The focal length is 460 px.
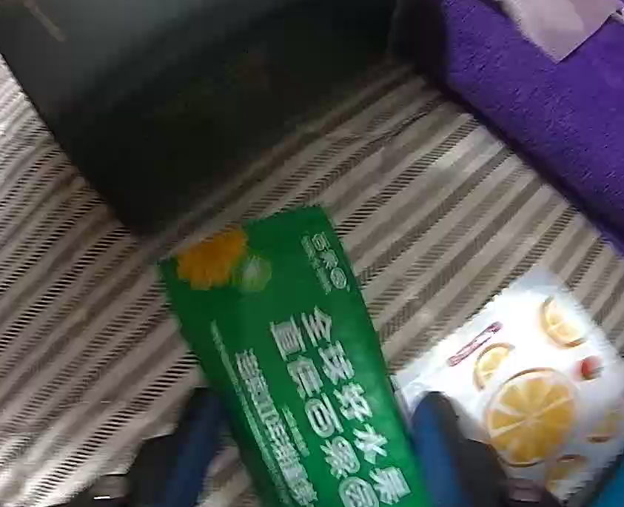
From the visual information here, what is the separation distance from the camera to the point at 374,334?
0.401 ft

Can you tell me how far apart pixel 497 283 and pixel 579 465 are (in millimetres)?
64

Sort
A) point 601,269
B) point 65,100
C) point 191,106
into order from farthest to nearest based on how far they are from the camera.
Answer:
point 601,269, point 191,106, point 65,100

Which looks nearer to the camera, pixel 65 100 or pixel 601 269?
pixel 65 100

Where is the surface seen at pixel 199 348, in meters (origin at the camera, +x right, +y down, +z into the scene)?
(-0.031, 0.026, 0.122)

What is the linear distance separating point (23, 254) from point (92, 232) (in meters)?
0.028

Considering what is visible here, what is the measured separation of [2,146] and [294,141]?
12.0cm

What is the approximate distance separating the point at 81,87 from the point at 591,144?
0.138 meters

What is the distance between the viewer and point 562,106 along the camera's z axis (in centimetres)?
12.0

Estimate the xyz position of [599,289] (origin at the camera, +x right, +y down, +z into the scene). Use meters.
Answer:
(0.097, 0.011, 0.131)

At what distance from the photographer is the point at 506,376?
12.0 centimetres

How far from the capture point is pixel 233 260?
0.129 metres

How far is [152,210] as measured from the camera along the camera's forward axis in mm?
129

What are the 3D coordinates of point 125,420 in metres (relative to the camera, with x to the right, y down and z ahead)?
(-0.054, 0.047, 0.116)

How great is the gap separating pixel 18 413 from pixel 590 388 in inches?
7.11

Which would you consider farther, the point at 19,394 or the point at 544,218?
the point at 544,218

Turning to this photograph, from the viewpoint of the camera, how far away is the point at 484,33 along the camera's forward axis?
0.126 m

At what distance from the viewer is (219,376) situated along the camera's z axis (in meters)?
0.117

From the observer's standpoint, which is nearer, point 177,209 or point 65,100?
point 65,100

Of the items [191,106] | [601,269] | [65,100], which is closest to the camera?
[65,100]

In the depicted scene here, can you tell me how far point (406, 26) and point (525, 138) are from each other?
5.6 centimetres

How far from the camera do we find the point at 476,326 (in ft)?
0.414

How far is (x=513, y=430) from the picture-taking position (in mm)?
114
